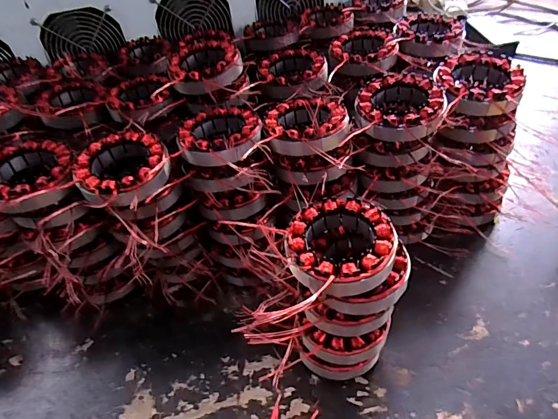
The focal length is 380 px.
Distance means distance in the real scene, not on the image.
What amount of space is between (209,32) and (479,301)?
53.3cm

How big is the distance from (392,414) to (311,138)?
0.265 meters

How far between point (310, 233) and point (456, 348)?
0.674 feet

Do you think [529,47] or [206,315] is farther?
[529,47]

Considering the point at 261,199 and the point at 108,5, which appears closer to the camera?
the point at 261,199

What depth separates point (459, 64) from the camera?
1.355 ft

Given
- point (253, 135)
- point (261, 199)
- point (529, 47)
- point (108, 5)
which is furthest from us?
point (529, 47)

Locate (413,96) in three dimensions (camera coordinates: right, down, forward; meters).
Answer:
(0.144, -0.121, 0.403)

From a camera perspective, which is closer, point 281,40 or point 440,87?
point 440,87

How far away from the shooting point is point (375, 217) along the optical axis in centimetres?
31.4

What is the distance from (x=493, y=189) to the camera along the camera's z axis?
454 mm

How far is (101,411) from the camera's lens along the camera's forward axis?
374 millimetres

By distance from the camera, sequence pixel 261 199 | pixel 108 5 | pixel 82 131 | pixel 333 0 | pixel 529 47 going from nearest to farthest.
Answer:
1. pixel 261 199
2. pixel 82 131
3. pixel 108 5
4. pixel 333 0
5. pixel 529 47

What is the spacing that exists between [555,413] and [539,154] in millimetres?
390

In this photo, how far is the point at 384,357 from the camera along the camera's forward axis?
38.5 cm

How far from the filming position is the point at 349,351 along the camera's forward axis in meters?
0.333

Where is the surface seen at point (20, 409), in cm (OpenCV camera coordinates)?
(-26.2, 20.3, 38.1)

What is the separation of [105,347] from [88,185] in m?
0.196

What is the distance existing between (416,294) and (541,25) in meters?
0.857

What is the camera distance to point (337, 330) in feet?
1.121

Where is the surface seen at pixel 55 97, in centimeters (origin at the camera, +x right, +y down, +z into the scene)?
(-28.6, -14.3, 48.2)

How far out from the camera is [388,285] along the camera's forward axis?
298mm

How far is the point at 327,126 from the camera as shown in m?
0.362
